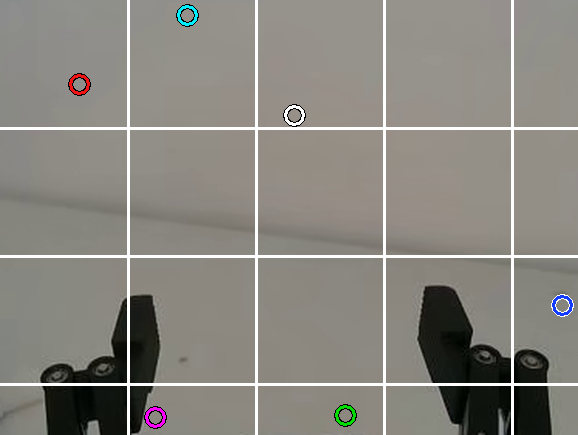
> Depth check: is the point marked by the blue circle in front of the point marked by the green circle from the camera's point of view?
No.
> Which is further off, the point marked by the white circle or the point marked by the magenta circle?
The point marked by the white circle.
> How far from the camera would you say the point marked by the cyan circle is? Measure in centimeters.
Approx. 42.1 centimetres.
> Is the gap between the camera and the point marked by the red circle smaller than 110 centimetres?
Yes.
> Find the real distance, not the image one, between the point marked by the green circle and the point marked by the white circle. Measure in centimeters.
Approx. 22.1 centimetres.
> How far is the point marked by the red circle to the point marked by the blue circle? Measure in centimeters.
Approx. 38.5 centimetres.
